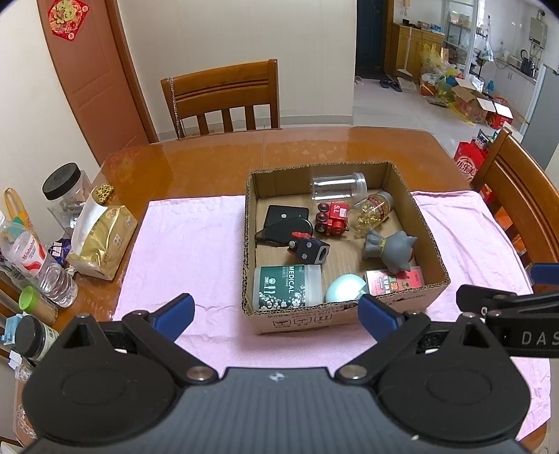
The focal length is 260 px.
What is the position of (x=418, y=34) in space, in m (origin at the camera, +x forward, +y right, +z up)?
(2.289, 1.878, 2.655)

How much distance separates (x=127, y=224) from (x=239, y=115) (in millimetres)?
1888

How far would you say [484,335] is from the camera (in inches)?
2.61

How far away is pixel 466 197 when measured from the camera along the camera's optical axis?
446 millimetres

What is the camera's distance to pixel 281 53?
5.320 feet

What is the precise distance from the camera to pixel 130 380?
5.0cm

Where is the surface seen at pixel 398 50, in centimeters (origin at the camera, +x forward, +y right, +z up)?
(254.7, 163.9, 247.6)

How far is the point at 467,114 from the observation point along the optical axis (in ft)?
7.063

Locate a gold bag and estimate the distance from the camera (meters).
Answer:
(101, 238), 0.375 meters

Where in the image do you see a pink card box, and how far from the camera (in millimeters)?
[395, 281], 330 millimeters

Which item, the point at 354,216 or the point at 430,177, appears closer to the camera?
the point at 354,216

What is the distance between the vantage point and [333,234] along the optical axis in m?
0.401

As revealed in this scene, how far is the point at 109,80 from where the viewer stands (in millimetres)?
1358

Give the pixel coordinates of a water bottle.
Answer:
[38,265]

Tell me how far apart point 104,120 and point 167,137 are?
2.715ft

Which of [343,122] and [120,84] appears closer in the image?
[120,84]

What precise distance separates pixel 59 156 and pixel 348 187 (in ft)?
4.628

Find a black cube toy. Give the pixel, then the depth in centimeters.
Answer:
(309, 250), 32.4 centimeters

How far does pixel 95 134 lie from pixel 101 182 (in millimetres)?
1127

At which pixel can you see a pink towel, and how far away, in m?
(182, 241), 0.430 m

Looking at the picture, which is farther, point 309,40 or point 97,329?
point 309,40

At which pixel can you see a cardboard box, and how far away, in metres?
[432, 241], 0.304 metres

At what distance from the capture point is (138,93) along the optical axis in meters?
1.701
